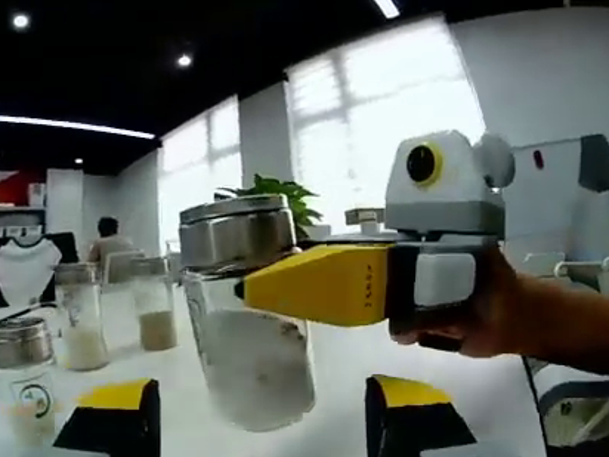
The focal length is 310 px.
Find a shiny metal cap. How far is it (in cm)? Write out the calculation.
Location: (247, 231)
Endpoints: (181, 236), (293, 228)
Apparent size = sqrt((293 - 181)**2 + (236 - 228)**2) = 112 px
Actual size ~ 4.0 cm
Distance = focal length * actual size / apparent size = 310 * 4.0 / 112 = 11.1 cm
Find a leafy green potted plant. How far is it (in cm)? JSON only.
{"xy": [271, 184], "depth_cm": 95.0}
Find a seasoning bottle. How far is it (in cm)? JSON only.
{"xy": [253, 351], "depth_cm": 10.1}
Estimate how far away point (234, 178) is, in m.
3.30
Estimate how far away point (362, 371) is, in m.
0.26
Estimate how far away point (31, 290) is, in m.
0.86
